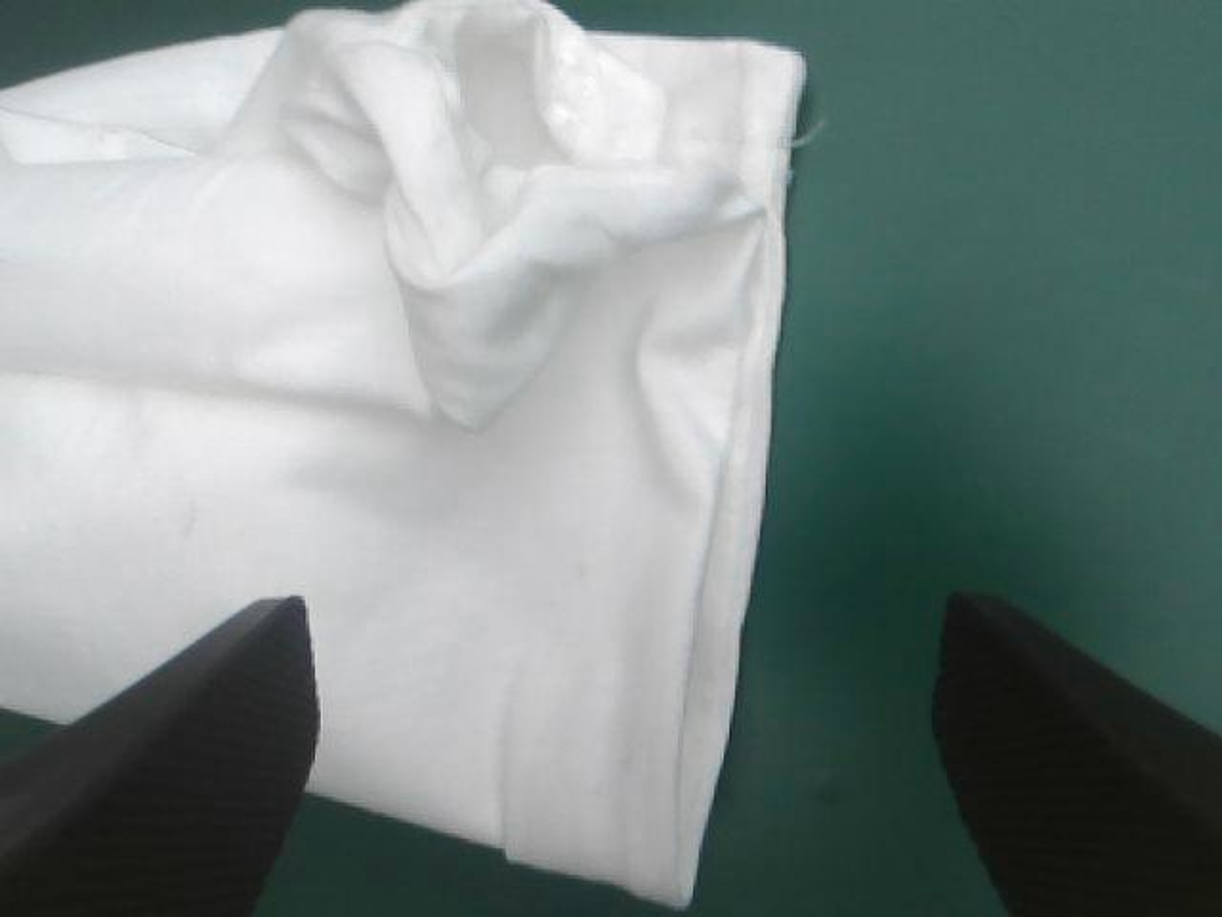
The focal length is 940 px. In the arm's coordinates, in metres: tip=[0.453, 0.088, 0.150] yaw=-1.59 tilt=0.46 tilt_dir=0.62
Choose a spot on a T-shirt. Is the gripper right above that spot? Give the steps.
T-shirt: at (289, 423)
Spot straight below the gripper: (706, 583)
Error right in the image ≈ -0.094 m
Error up in the image ≈ 0.029 m
Image right, in the arm's axes = (cos(yaw), sin(yaw)) = (cos(-1.59), sin(-1.59)) = (-0.019, -1.000)
Image up, in the arm's axes = (-sin(yaw), cos(yaw)) = (1.000, -0.019)
Move = error right × image right + error up × image up = -0.094 × (-0.019, -1.000) + 0.029 × (1.000, -0.019) = (0.031, 0.093) m
Target = tip + move = (0.453, 0.088) + (0.031, 0.093) = (0.484, 0.181) m
Distance to move = √(0.031² + 0.093²) = 0.098 m
Lined up (within 0.02 m)? 0.098 ≥ 0.02, so no
